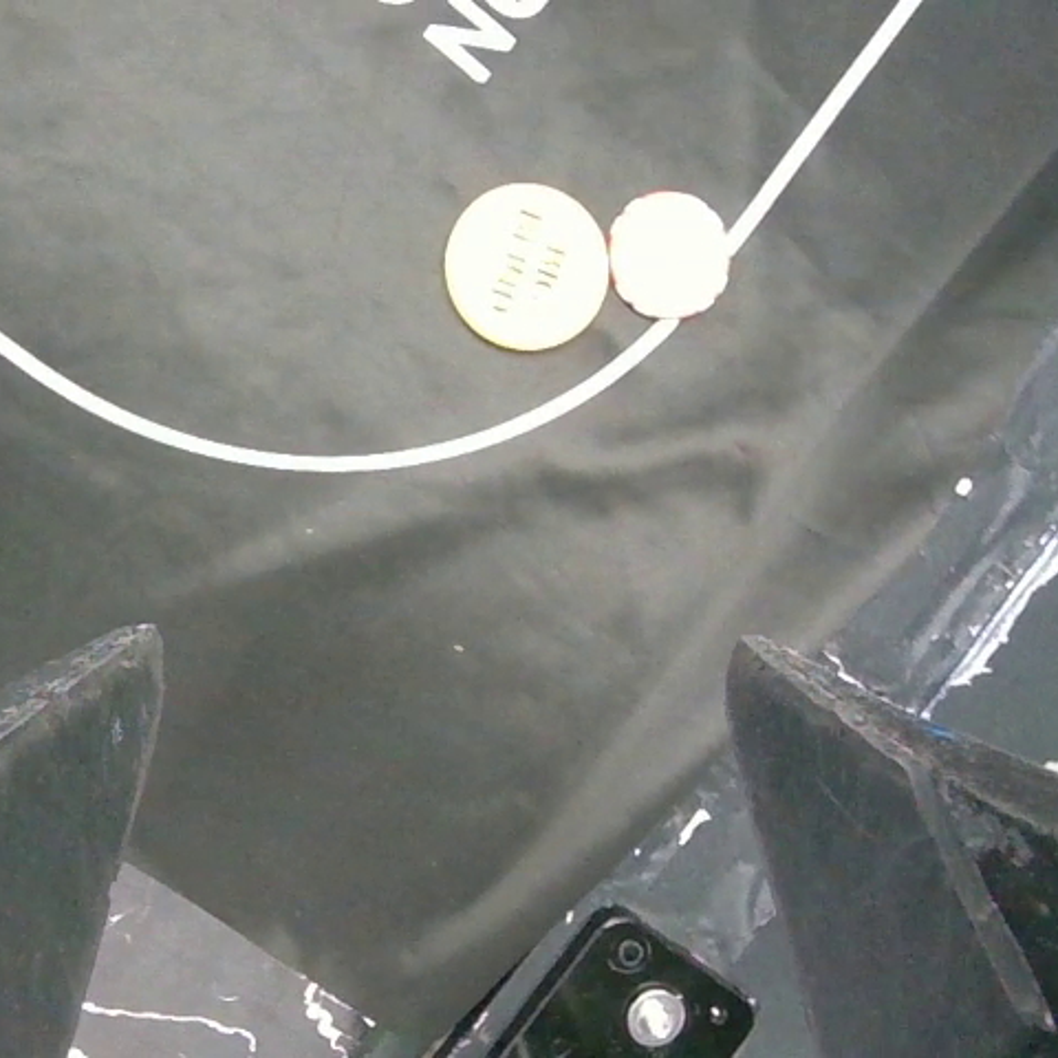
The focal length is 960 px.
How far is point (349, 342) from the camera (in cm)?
29.4
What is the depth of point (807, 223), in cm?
31.1
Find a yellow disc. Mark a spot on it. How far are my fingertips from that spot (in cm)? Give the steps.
Where the fingertips would meet: pixel (439, 651), depth ≈ 14.9 cm
Yellow disc: pixel (527, 247), depth ≈ 29.6 cm
Ahead = object depth − fingertip depth = 29.6 − 14.9 = 14.7 cm
Right of the fingertips ≈ 2.5 cm
Down from the fingertips ≈ -10.8 cm
Straight-line distance = √(ahead² + right² + down²) = √(14.7² + 2.5² + (-10.8)²) = 18.4 cm
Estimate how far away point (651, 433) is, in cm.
31.0
